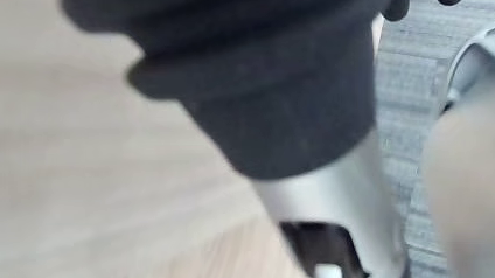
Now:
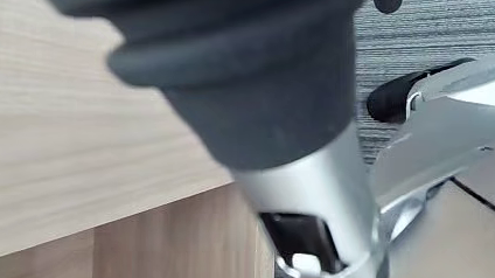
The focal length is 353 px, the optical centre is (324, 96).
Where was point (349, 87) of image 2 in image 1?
on the gripper
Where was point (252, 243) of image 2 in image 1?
hidden
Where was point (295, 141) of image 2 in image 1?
on the gripper
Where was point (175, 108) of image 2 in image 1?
on the gripper
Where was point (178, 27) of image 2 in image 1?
on the gripper
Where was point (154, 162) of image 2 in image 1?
hidden
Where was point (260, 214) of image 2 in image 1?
on the gripper
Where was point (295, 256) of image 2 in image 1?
on the gripper
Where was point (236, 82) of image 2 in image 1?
on the gripper
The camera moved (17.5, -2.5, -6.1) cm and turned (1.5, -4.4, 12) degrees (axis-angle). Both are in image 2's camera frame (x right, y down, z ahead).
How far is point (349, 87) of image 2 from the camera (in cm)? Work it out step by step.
In image 1: it moves with the camera, so can't triangulate
Estimated depth ≈ 6.2 cm
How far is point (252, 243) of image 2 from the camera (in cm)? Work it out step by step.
In image 1: hidden, so can't triangulate
Estimated depth ≈ 57.9 cm
